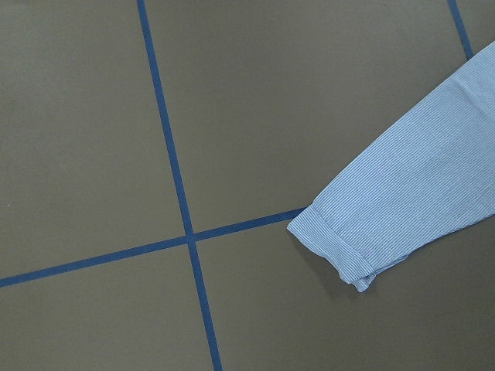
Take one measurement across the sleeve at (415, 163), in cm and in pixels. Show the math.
True size ≈ 14.8 cm
Edge pixels: (387, 130), (467, 225)
Size in pixels = √((467 - 387)² + (225 - 130)²) = 124 px
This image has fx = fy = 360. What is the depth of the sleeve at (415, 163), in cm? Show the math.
Distance from the camera = focal length × true size / size in pixels = 360 × 14.8 / 124 = 43.0 cm
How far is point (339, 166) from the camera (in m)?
0.447
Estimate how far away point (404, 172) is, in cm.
43.8
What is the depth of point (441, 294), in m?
0.424
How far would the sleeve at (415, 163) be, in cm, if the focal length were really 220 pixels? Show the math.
Distance from the camera = focal length × true size / size in pixels = 220 × 14.8 / 124 = 26.3 cm
